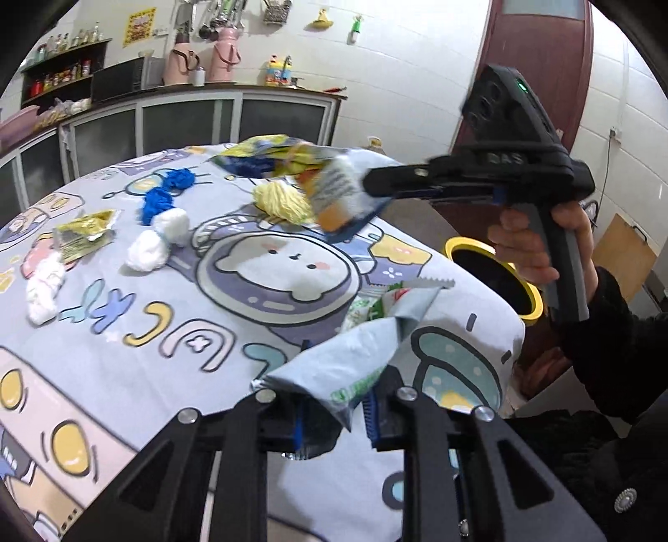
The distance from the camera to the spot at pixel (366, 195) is 7 inches.
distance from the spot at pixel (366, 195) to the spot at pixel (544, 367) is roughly 43 inches
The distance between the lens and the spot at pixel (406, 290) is 4 inches.
